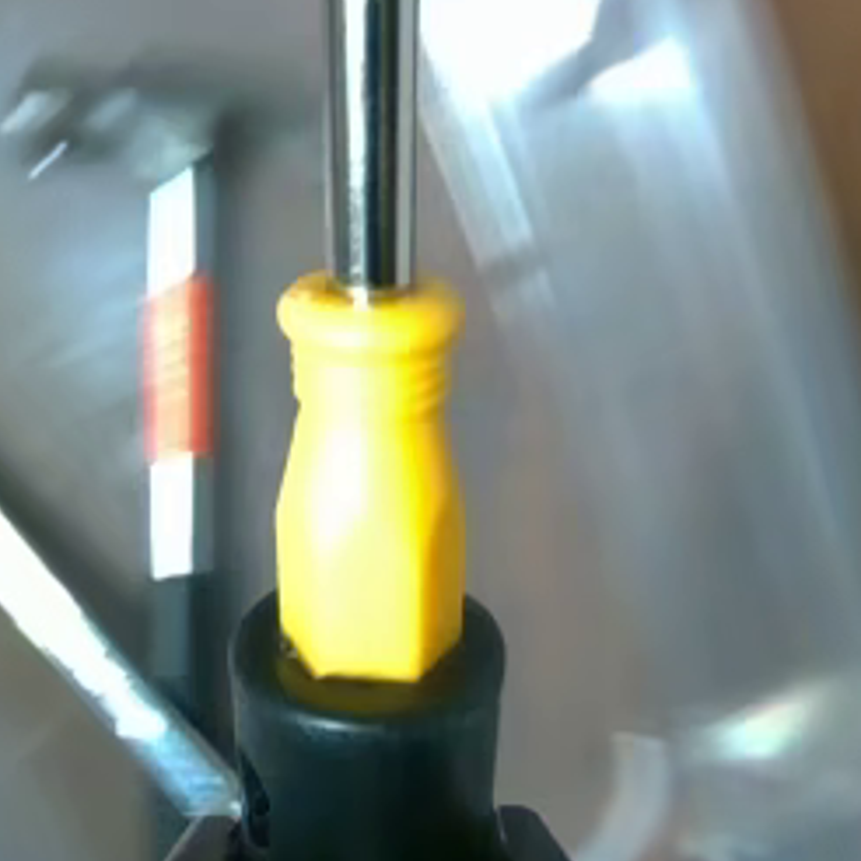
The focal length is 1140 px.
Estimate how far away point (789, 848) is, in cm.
27.2
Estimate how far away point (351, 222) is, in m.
0.071
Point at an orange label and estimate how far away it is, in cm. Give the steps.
Position in the image: (180, 313)
Endpoints: (178, 285), (178, 453)
Size in the image = 453 - 285 = 168 px
Real size ≈ 3.5 cm
Distance = focal length * real size / size in the image = 1140 * 3.5 / 168 = 23.8 cm
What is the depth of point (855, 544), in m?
0.264
